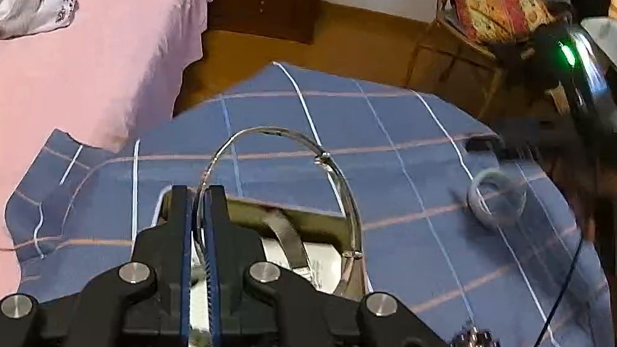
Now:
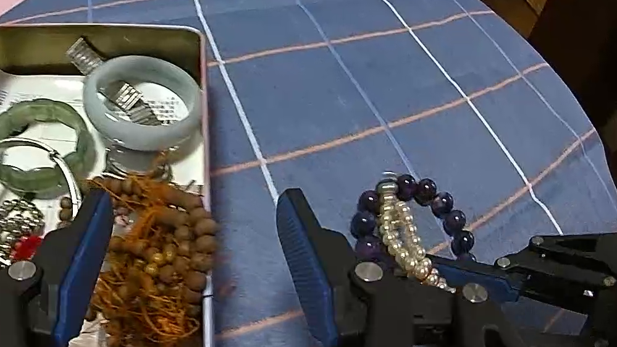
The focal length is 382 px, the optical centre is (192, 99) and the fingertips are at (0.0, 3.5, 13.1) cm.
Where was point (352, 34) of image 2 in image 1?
[443, 205]
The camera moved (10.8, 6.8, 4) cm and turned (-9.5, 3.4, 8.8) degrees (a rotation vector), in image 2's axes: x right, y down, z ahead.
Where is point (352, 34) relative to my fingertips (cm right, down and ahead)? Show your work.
Match in image 1: (443, 205)
Lens distortion: too large to triangulate
Depth ≈ 29.4 cm
Right of the camera ≈ 13.3 cm
Down from the camera ≈ -5.4 cm
From the fingertips = (right, down, depth) − fingertips = (13.3, -5.4, 29.4) − (0.0, 3.5, 13.1) = (13.3, -8.9, 16.3) cm
If I closed now, would that point be between the fingertips? no
